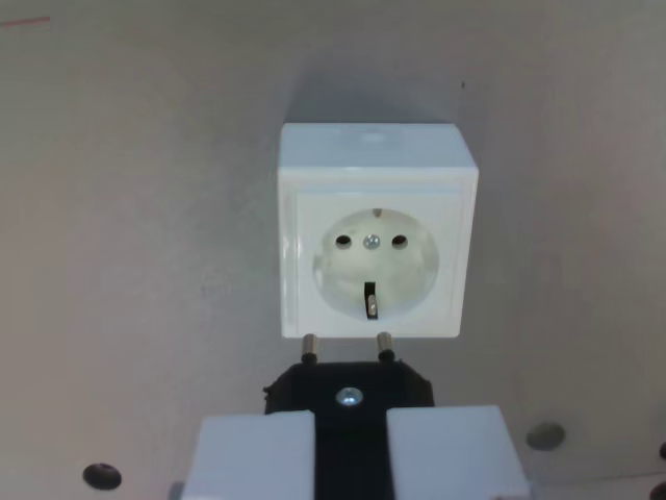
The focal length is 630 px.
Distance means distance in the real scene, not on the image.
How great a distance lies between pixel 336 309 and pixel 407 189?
46 millimetres

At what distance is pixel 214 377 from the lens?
0.886ft

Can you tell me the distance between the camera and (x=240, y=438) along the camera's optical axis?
0.336ft

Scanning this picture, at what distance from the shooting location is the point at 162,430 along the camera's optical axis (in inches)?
11.12

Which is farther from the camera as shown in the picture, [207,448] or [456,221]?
[456,221]

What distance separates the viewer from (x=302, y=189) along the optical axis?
0.575ft

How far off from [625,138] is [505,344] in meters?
0.094

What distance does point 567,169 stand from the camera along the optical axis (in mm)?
231

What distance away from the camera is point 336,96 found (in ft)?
0.716

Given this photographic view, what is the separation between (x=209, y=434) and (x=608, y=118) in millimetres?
184

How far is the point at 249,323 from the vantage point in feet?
0.848

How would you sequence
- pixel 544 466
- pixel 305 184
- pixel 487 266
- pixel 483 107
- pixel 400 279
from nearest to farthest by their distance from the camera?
pixel 305 184, pixel 400 279, pixel 483 107, pixel 487 266, pixel 544 466

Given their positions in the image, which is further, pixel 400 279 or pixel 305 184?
pixel 400 279

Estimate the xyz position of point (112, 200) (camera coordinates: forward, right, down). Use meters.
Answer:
(0.234, -0.083, -0.020)

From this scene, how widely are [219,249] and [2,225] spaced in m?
0.080

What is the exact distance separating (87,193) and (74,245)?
0.023 m

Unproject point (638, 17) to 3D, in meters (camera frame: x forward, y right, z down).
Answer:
(0.209, 0.100, -0.078)

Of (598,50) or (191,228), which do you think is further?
(191,228)

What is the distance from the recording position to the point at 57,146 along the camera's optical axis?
22.5 centimetres

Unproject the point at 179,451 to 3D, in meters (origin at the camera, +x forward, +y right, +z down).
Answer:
(0.288, -0.071, 0.089)

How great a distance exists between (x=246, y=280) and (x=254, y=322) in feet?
0.064

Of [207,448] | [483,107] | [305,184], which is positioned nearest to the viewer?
[207,448]

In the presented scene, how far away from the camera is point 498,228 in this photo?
24.1cm
